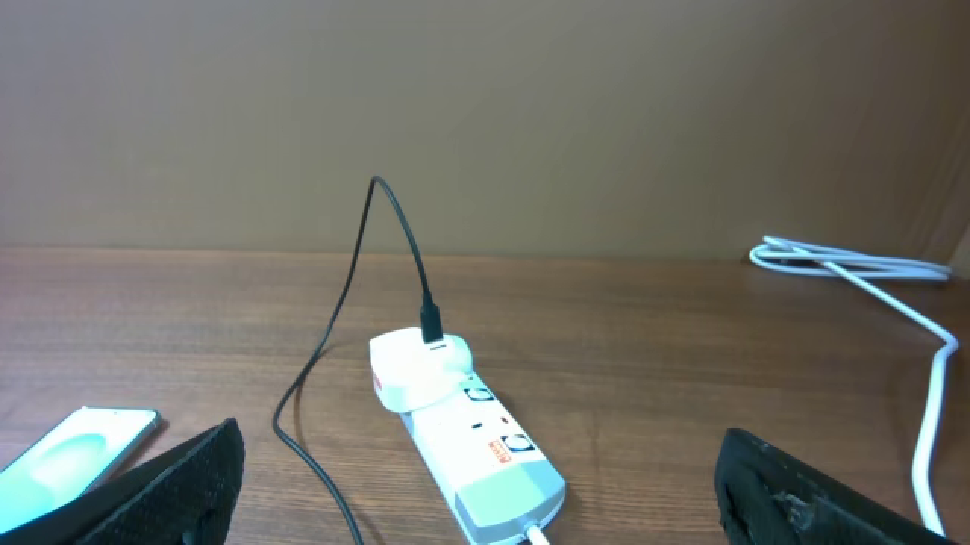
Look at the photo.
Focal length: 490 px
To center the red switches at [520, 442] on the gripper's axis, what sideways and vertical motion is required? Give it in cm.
2.5 centimetres to the right; 16.1 centimetres down

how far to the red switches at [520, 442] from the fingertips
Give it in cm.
23.6 centimetres

